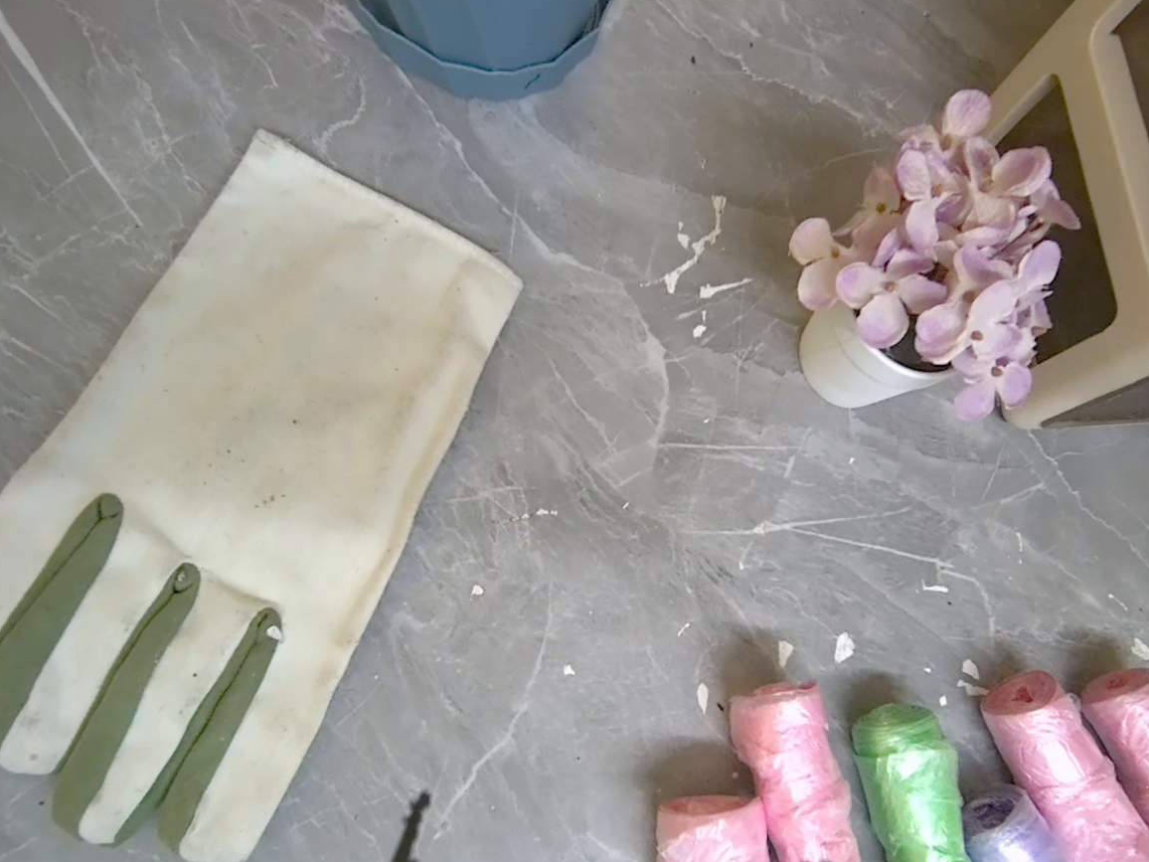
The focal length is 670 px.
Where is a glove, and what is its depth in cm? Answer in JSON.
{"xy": [156, 594], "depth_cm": 24.7}
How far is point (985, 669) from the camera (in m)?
0.319
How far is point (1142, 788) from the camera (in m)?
0.297
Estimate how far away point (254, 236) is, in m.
0.285
